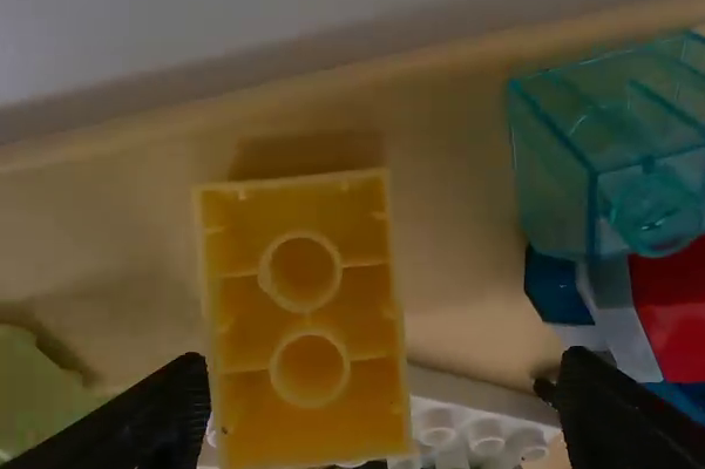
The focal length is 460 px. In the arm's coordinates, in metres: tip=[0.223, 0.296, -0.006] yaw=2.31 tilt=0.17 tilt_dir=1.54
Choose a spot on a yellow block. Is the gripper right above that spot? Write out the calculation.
Yellow block: pixel (305, 323)
Spot straight below the gripper: (385, 375)
Offset right in the picture ≈ -0.014 m
Offset up in the picture ≈ 0.021 m
Picture right, in the arm's axes = (cos(yaw), sin(yaw)) = (cos(2.31), sin(2.31)) = (-0.674, 0.739)
Picture up, in the arm's axes = (-sin(yaw), cos(yaw)) = (-0.739, -0.674)
Move = offset right × picture right + offset up × picture up = -0.014 × (-0.674, 0.739) + 0.021 × (-0.739, -0.674) = (-0.006, -0.025) m
Goal = tip + move = (0.223, 0.296) + (-0.006, -0.025) = (0.217, 0.271) m
Length of the move = √((-0.006)² + (-0.025)²) = 0.026 m
Lined up (within 0.02 m)? 0.026 ≥ 0.02, so no
